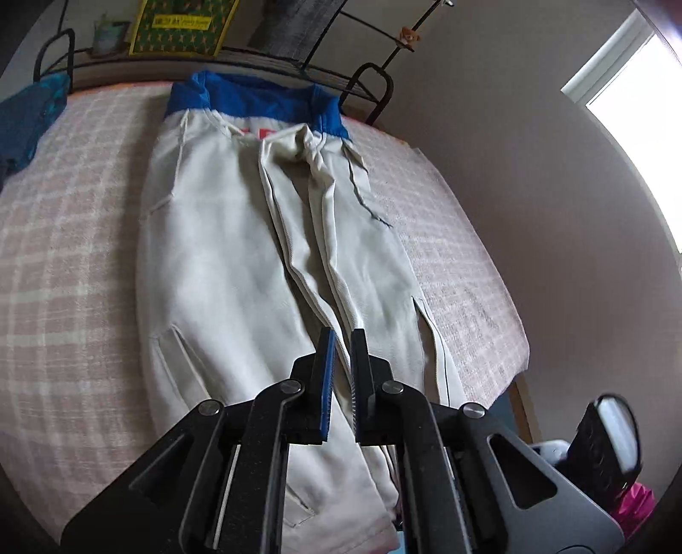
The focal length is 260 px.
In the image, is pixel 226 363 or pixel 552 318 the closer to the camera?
pixel 226 363

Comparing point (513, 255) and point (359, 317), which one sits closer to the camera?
point (359, 317)

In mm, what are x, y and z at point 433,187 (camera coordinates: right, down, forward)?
(218, -197, 577)

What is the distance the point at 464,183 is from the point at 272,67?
3.218 ft

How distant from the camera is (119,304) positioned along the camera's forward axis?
150 millimetres

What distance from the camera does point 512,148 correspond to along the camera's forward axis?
87.7cm

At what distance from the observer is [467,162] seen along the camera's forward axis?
1.08m

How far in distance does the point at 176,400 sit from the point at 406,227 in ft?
1.21

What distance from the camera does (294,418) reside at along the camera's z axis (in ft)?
0.22

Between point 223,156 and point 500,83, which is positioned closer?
point 223,156

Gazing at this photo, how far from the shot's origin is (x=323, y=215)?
259 millimetres

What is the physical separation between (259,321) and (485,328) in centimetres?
36.6

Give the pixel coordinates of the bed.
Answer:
(64, 255)

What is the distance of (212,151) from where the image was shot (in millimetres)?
220

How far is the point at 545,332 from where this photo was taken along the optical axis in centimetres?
86.1

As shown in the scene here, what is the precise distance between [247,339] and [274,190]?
14.2 cm

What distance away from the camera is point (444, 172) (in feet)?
3.90

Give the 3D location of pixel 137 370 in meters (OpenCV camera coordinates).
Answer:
(-0.148, 0.072, 0.137)

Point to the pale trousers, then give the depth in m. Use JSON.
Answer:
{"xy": [239, 238], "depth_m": 0.206}
